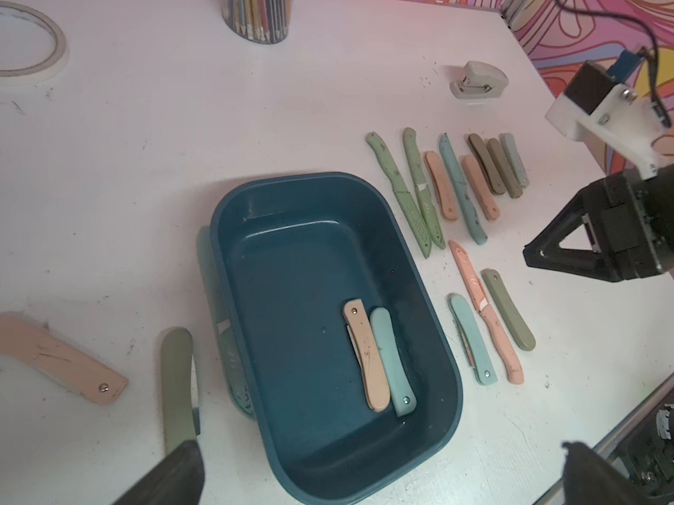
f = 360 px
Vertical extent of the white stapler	37 mm.
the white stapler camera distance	574 mm.
